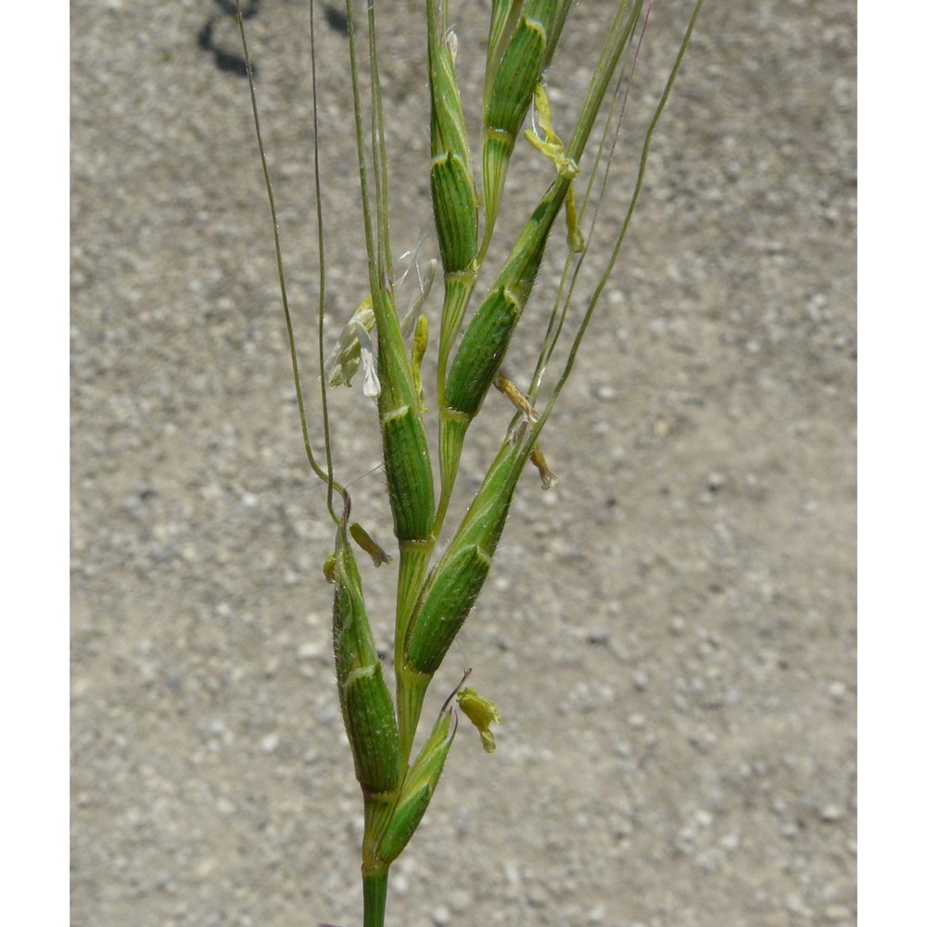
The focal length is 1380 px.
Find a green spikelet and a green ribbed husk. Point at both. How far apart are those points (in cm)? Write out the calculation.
Green spikelet: pixel (459, 577), depth ≈ 5.8 cm
Green ribbed husk: pixel (362, 680), depth ≈ 5.7 cm
Gap across the image ≈ 0.6 cm
Depth gap = 5.8 − 5.7 = 0.1 cm
Distance = √(gap across the image² + depth gap²) = √(0.6² + 0.1²) = 0.6 cm
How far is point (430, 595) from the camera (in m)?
0.058
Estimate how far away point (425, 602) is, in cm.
5.8
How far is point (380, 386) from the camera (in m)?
0.058
